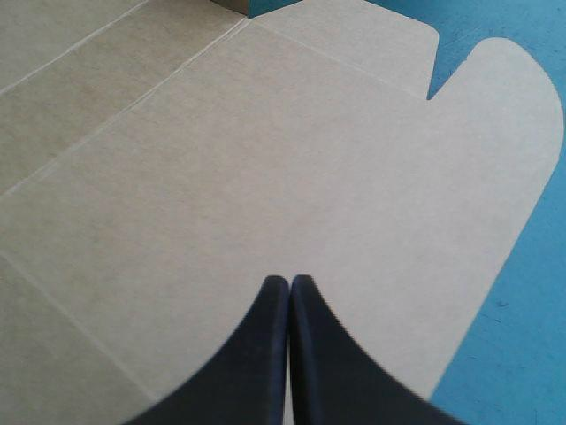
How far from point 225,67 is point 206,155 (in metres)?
0.096

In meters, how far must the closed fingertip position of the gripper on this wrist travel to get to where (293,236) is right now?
0.156

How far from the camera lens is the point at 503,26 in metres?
0.412

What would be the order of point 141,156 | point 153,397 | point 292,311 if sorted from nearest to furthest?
point 292,311
point 153,397
point 141,156

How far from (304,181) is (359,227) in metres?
0.050

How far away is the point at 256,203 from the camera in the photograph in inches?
11.49

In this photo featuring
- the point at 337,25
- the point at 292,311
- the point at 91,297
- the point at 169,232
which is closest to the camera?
the point at 292,311

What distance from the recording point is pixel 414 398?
0.067 metres

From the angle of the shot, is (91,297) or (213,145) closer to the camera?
(91,297)

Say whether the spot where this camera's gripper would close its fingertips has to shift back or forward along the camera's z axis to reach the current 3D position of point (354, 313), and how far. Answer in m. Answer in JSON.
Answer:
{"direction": "forward", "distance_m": 0.130}

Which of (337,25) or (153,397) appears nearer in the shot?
(153,397)

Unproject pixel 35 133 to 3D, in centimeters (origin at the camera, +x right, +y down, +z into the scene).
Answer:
(-17.8, -4.2, 31.9)

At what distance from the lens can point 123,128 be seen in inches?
12.81

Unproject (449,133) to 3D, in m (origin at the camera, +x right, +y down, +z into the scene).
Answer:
(0.128, -0.045, 0.334)

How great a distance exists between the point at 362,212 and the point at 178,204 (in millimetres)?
122

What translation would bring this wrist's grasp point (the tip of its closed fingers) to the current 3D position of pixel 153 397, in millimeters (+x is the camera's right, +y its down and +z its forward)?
(-66, 72, 101)

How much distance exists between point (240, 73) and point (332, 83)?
7.6 cm

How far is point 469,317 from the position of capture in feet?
0.831

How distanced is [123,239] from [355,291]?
146mm

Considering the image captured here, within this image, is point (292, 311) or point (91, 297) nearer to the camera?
point (292, 311)

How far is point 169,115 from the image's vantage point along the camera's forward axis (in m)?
0.335

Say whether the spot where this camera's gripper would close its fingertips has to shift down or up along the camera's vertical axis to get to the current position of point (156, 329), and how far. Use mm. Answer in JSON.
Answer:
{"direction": "down", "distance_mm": 44}

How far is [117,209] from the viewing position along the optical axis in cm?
28.5

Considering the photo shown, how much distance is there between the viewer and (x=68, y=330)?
24.0cm

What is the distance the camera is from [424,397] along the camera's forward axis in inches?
9.01

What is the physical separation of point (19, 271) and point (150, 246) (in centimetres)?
7.5

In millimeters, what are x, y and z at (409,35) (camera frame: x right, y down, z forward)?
(116, -142, 401)
